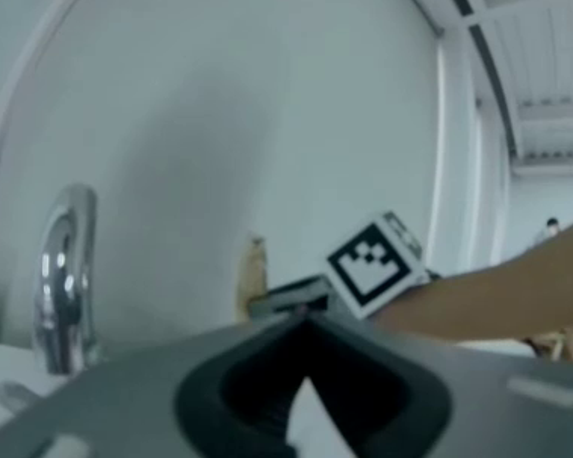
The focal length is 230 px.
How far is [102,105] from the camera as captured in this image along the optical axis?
0.299m

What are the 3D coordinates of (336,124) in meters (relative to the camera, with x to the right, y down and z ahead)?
(0.143, -0.301, 0.603)

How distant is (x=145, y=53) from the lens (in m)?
0.317

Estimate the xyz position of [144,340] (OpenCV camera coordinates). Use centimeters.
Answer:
(-27.2, 21.9, 38.8)

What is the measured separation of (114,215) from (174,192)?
0.371 ft

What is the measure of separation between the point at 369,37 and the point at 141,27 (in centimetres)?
78.9

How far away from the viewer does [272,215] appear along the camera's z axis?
0.520m

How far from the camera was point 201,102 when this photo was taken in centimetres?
39.5

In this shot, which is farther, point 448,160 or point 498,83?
point 498,83

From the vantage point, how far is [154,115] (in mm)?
352

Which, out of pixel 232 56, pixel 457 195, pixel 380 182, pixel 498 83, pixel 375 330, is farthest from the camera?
pixel 498 83

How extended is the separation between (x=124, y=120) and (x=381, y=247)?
0.439m

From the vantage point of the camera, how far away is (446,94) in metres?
1.053

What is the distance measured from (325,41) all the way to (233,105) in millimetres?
398

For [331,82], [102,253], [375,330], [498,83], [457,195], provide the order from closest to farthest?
[375,330] < [102,253] < [331,82] < [457,195] < [498,83]

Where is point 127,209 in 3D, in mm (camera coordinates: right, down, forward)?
(-275, -28, 354)

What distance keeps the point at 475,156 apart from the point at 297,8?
124.1 centimetres

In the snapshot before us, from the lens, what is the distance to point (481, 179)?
1615mm

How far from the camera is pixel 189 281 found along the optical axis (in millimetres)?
430

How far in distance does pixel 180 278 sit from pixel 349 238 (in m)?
0.358

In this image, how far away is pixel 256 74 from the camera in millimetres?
446

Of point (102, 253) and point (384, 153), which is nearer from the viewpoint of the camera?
point (102, 253)

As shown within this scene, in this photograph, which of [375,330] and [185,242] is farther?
[185,242]
